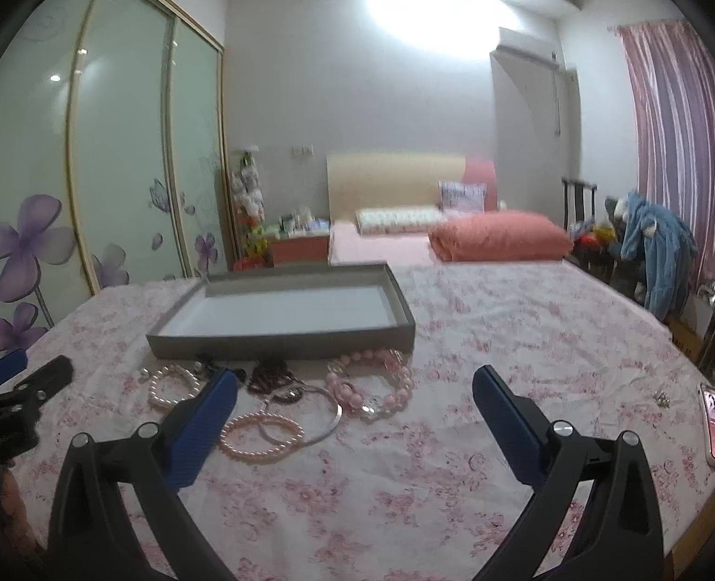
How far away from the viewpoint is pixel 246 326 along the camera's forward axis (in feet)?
1.181

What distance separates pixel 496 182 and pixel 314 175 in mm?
1591

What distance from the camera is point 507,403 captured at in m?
0.078

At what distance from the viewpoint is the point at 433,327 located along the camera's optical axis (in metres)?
0.342

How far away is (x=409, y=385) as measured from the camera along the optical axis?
0.251m

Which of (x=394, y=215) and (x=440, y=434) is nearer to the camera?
(x=440, y=434)

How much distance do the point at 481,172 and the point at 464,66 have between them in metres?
1.036

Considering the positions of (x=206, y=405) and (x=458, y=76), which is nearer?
(x=206, y=405)

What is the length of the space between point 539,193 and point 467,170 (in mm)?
890

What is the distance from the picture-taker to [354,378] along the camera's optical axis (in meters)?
0.267

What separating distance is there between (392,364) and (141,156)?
61.85 inches

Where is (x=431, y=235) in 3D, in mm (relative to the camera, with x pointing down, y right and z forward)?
(-333, 448, 1668)

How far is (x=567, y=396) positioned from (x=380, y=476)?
7.53 inches

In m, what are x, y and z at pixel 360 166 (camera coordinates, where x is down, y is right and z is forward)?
(-0.994, 0.021, 2.130)

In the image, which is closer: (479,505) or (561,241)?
(479,505)

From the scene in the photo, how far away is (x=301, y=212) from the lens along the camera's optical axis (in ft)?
7.431

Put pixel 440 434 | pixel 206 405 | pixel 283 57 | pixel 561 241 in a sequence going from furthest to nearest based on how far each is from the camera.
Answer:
pixel 283 57, pixel 561 241, pixel 440 434, pixel 206 405

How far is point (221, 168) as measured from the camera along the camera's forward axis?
2012 mm

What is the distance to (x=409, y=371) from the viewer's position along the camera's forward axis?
270mm

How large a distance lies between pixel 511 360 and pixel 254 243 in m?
2.171

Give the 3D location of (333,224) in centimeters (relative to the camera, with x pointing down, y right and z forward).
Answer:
(-53.2, -19.2, 225.3)

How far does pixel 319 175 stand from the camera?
86.40 inches

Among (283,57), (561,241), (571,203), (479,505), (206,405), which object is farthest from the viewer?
(571,203)
